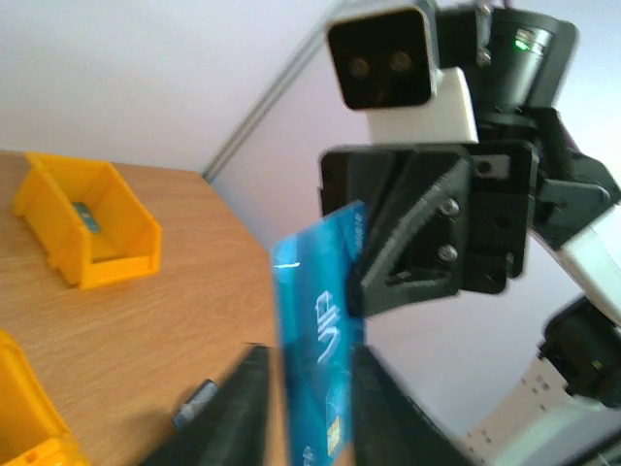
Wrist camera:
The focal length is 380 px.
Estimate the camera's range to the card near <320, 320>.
~10.3 cm
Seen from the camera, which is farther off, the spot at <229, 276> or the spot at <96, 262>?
the spot at <229, 276>
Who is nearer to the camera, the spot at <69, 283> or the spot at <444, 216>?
the spot at <444, 216>
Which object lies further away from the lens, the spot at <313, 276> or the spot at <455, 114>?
the spot at <455, 114>
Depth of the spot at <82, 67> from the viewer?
~53.6 cm
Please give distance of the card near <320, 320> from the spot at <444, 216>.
~8.3 cm
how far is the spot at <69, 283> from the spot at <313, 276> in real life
~46.6 cm
